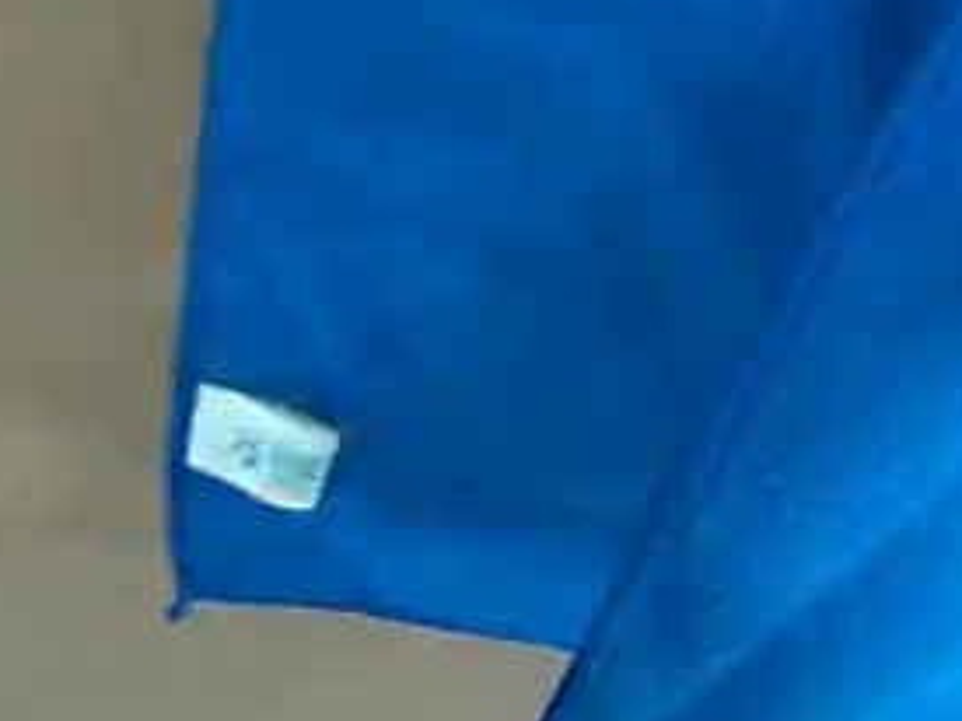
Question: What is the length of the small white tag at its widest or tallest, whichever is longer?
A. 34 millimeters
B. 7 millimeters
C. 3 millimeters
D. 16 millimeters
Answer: A. 34 millimeters

